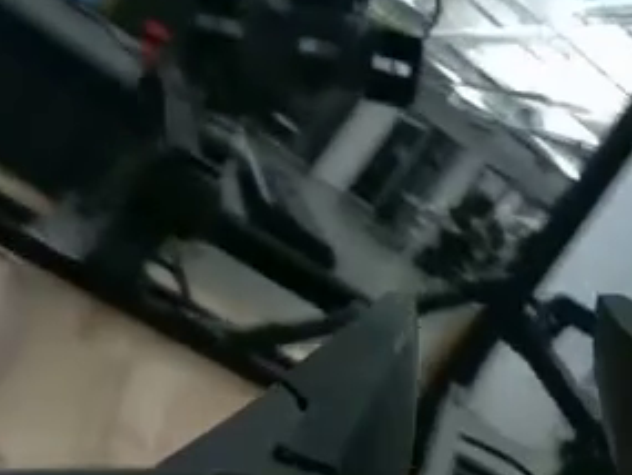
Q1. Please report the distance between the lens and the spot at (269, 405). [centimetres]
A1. 7.2 centimetres

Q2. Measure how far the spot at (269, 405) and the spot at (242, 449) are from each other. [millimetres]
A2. 9 millimetres

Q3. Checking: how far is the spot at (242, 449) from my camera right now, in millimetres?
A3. 64 millimetres

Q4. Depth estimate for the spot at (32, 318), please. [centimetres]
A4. 67.4 centimetres

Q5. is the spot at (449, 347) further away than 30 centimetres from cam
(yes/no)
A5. yes

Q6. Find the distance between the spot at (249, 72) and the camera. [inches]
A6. 22.2 inches

